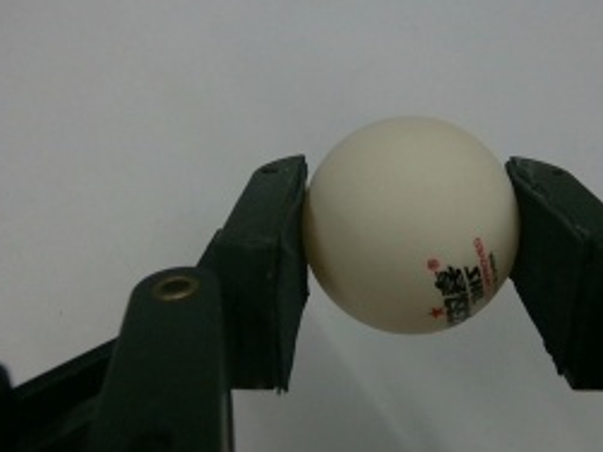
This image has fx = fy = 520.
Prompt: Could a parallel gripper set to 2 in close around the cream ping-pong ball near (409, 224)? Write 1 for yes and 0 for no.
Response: 1

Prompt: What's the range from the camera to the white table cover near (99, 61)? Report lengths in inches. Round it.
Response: Maybe 8 in.

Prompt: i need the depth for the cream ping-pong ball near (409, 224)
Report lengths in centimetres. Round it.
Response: That's 7 cm.

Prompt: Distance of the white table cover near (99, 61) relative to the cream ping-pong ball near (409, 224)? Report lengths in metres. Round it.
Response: About 0.17 m.

